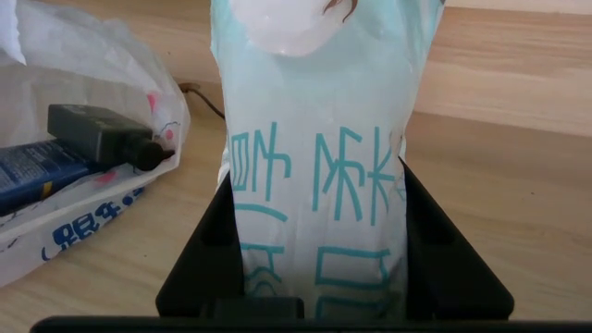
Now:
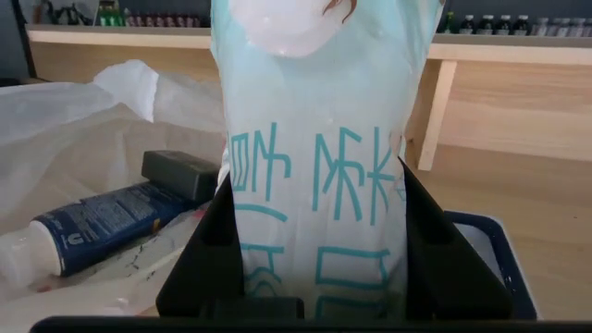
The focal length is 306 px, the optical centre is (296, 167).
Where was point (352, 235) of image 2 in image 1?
moved
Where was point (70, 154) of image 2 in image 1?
out of view
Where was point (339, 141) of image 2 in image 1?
moved
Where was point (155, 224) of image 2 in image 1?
[46, 188]
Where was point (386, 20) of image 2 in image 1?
moved
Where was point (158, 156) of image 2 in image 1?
[64, 110]
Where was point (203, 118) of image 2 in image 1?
[96, 64]
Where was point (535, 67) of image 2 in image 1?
[515, 21]
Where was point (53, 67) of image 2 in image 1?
out of view
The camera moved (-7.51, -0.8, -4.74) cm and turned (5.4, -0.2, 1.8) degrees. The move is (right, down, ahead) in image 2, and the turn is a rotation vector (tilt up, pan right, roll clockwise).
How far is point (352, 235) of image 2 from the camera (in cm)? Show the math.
In image 1: it moved, so can't triangulate
Estimated depth ≈ 7.6 cm
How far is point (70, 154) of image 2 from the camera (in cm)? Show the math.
In image 1: out of view, so can't triangulate
Estimated depth ≈ 36.2 cm
